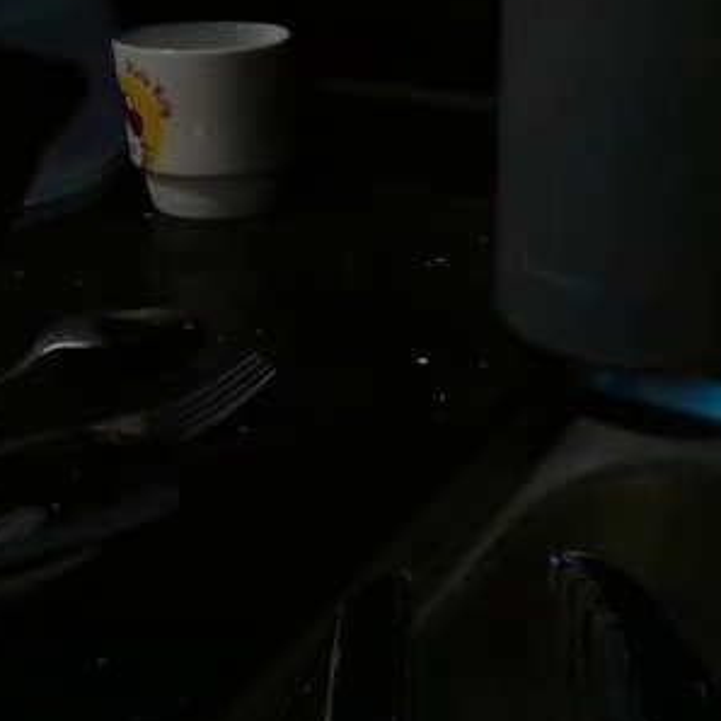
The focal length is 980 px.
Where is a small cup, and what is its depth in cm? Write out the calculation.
Position in the image: (204, 100)
Edges: (127, 119), (284, 119)
Size in the image = 284 − 127 = 157 px
Actual size ≈ 7.4 cm
Depth = focal length × actual size ÷ size in the image = 980 × 7.4 ÷ 157 = 46.2 cm
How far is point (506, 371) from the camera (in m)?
0.359
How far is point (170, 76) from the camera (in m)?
0.446
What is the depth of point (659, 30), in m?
0.292
